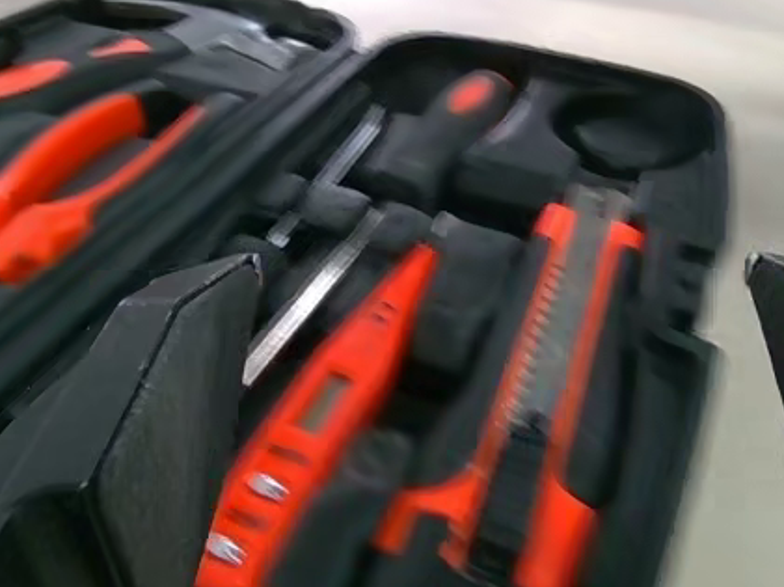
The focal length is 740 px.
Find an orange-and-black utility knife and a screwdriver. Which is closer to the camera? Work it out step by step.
Orange-and-black utility knife: at (490, 524), depth ≈ 14.2 cm
Screwdriver: at (341, 388), depth ≈ 16.5 cm
Compare the depths: 14.2 < 16.5
Closer to the camera: orange-and-black utility knife
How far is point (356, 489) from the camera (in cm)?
14.7
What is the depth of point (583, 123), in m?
0.27
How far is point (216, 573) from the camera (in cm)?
13.1
